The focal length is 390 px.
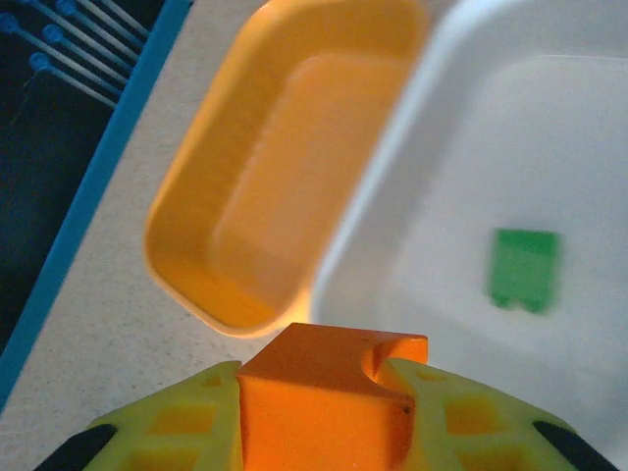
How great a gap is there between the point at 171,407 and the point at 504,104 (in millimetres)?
257

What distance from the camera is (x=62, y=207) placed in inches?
20.25

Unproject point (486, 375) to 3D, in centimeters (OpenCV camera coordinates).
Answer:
(9.5, 7.6, 21.2)

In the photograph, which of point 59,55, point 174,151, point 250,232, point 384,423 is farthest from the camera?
point 59,55

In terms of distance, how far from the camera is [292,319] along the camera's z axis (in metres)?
0.214

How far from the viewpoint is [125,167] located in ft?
1.500

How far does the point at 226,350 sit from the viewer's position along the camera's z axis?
12.16 inches

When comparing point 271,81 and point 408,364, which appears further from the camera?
point 271,81

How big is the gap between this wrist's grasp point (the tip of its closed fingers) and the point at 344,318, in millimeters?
133

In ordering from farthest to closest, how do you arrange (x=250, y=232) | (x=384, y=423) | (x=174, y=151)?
(x=174, y=151) → (x=250, y=232) → (x=384, y=423)

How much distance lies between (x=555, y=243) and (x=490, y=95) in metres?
0.108

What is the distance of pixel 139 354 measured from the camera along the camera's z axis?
358 millimetres

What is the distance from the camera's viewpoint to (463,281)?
23.1cm

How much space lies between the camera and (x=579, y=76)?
0.737ft

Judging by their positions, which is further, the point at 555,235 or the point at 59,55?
the point at 59,55

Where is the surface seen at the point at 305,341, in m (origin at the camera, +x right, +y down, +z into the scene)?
(-0.002, 0.025, 0.093)

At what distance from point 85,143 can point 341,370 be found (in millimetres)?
560

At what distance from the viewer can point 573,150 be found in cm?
21.8

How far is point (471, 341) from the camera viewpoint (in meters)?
0.221

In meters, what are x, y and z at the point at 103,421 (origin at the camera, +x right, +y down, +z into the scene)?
(-0.035, 0.030, 0.064)

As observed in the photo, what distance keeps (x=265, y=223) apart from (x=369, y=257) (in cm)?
11.5

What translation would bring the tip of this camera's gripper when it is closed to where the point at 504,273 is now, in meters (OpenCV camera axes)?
(0.101, -0.016, 0.113)

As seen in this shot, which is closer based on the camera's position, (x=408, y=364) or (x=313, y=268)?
(x=408, y=364)

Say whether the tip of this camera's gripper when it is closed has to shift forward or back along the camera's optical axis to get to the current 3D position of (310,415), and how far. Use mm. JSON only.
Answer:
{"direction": "back", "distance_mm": 22}

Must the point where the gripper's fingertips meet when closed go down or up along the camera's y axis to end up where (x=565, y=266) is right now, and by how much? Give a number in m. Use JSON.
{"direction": "up", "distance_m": 0.020}

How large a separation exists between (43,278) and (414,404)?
0.564m

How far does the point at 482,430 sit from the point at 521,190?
201mm
